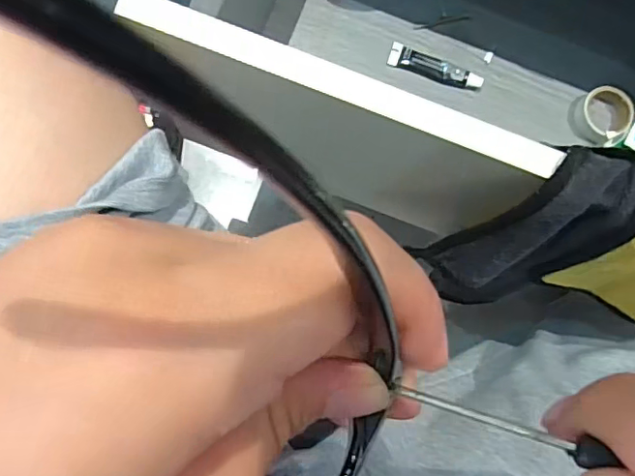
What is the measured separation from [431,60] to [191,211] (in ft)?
0.927

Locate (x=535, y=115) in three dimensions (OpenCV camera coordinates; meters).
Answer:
(0.201, -0.113, 0.495)

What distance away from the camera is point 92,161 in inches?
10.17

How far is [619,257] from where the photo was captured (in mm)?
322

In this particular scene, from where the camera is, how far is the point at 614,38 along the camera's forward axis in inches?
20.81

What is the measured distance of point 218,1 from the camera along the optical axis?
1.112 feet

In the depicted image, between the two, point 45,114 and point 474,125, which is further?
point 474,125

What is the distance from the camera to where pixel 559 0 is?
514 mm

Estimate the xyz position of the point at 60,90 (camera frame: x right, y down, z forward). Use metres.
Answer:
(-0.121, -0.069, 0.253)

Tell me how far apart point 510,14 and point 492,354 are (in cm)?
33.9

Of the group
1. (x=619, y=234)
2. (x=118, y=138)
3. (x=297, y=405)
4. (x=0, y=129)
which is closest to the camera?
(x=297, y=405)

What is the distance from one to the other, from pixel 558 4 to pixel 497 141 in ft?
0.992

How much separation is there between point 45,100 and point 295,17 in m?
0.301

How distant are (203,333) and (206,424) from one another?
1.3cm

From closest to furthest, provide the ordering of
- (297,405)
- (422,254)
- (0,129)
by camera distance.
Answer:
(297,405)
(0,129)
(422,254)

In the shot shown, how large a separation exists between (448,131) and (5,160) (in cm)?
22.2

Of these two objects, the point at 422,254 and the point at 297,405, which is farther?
the point at 422,254

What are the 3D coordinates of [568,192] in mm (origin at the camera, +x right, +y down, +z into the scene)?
(137, -25, 294)

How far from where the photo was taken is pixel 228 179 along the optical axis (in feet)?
2.410

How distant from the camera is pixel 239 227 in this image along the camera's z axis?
733 millimetres

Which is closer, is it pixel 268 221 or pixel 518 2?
pixel 518 2

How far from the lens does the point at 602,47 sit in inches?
20.65

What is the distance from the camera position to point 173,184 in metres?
0.305
